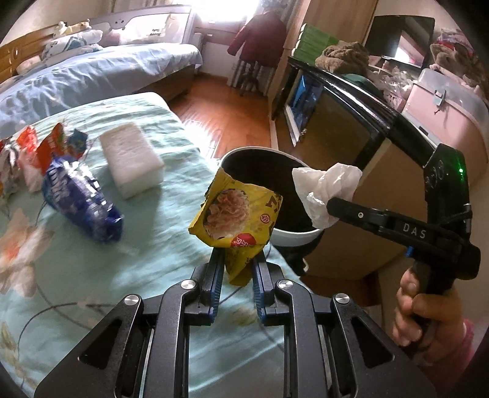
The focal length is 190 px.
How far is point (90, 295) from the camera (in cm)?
9.7
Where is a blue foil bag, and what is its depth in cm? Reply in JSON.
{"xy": [73, 183], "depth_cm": 10.8}
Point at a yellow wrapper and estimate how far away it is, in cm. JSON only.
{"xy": [237, 219], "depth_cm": 10.4}
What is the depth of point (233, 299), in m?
0.129
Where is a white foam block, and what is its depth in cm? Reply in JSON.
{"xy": [134, 165], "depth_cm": 15.3}
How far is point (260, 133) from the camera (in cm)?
139.0
